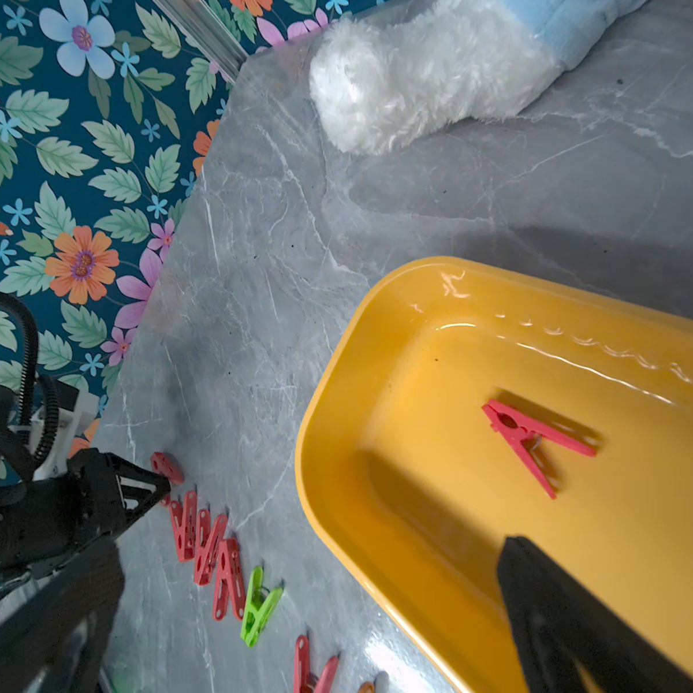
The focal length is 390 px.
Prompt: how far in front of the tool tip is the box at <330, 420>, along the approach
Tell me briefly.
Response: About 13.9 cm.

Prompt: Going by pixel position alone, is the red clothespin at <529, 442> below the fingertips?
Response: Nope.

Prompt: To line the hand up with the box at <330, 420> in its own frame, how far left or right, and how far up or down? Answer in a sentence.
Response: Move the gripper 1.8 cm to the right and 6.8 cm down.

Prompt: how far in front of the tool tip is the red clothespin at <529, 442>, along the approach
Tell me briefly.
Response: About 11.1 cm.

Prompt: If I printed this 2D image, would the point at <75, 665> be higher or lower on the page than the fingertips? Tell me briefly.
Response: The point at <75, 665> is lower in the 2D image.

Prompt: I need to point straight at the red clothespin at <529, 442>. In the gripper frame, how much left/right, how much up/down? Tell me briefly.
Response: Move 12.8 cm to the right and 6.0 cm down.

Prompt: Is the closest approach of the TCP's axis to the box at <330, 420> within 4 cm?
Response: Nope

